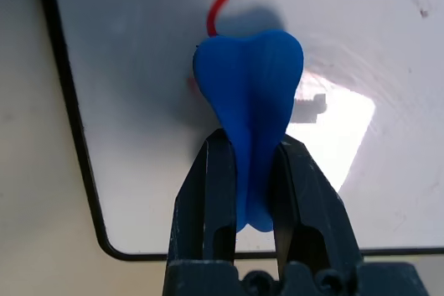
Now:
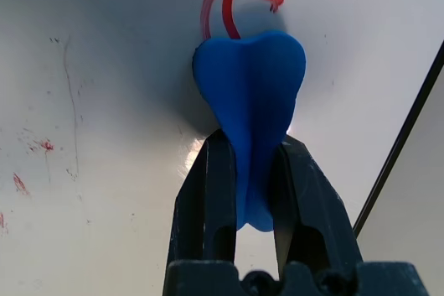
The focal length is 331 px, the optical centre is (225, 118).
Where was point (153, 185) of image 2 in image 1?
[316, 60]
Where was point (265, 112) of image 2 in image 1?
moved
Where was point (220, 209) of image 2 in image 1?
on the gripper
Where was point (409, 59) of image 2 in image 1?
out of view
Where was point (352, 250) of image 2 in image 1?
on the gripper
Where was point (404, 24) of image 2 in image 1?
out of view
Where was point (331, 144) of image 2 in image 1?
out of view
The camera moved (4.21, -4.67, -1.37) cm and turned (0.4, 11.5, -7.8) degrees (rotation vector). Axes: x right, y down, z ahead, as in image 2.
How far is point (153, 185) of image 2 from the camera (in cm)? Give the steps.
Match in image 1: (316, 60)
Lens distortion: small
With the camera's turn undone = (316, 60) rotated by (-0.4, -11.5, 7.8) degrees = (254, 72)
Parallax in y = 72 - 185 = -113 px
Pixels from centre = 72 - 118 = -46 px
Depth = (focal length · move down - pixels from centre · move ahead) / parallax = (331 · (-4.67) - (-46) · (-1.37)) / (-113) = (-1545.77 - 63.02) / (-113) = -1608.79 / (-113) = 14.2 cm
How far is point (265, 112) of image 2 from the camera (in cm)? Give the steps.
Match in image 1: it moved, so can't triangulate
Estimated depth ≈ 10.6 cm
